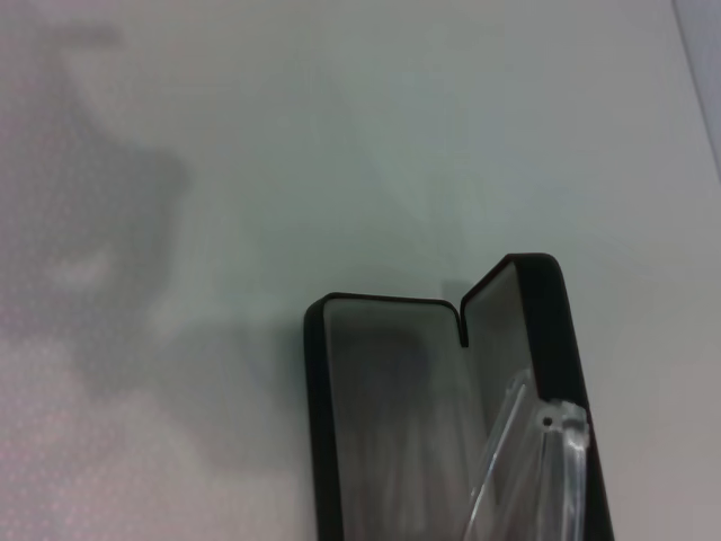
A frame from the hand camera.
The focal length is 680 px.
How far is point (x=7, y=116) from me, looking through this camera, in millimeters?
232 mm

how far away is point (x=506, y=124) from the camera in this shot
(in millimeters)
336 mm

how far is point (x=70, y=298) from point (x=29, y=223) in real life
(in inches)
1.1 in

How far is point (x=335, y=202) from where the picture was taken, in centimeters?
27.7 cm

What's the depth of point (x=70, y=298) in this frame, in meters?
0.224 m

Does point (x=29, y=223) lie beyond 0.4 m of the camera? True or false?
false

